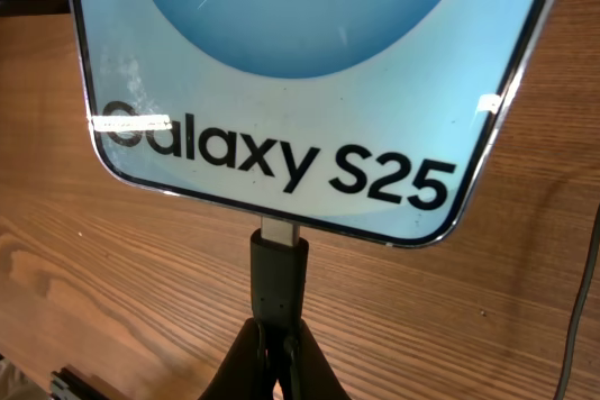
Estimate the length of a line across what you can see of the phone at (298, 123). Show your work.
Physical size ~ 7.1 cm
Opposite edges: (89, 123), (500, 123)
Size in the image = 500 - 89 = 411 px
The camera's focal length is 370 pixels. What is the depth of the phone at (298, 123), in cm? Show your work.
Depth = focal length * physical size / size in the image = 370 * 7.1 / 411 = 6.4 cm
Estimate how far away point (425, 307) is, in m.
0.278
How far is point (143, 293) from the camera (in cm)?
44.3
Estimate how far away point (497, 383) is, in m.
0.253
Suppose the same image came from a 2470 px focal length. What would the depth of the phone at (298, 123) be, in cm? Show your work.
Depth = focal length * physical size / size in the image = 2470 * 7.1 / 411 = 42.7 cm
